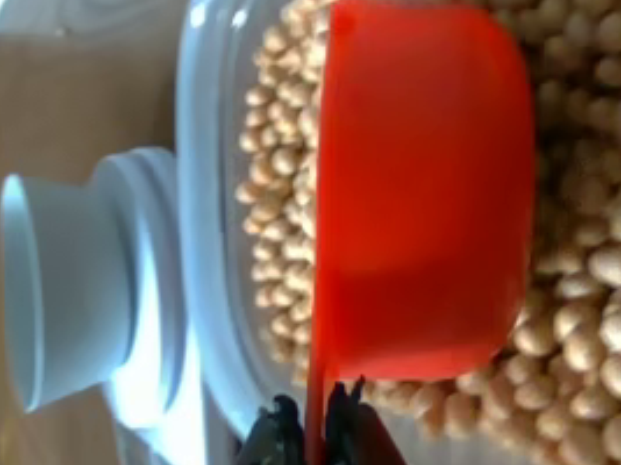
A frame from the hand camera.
### How far away from the viewer does the spot at [22, 140] sit in centimeters? Roughly is fine. Number only.
86

### How far away from the viewer does the spot at [270, 196] sit in centimeters? Roughly is fine. Number only.
19

### How far away from the viewer does the spot at [582, 208] sit in centimeters? Roughly is fine. Number only.
12

### How far away from the viewer does the spot at [598, 291] sit in centimeters? Roughly is fine. Number only.
12

### How far away from the viewer does the spot at [436, 419] sit in centimeters? Roughly is fine. Number only.
15

### How far away from the viewer does the spot at [568, 12] sit in centimeters? Roughly is fine. Number only.
12

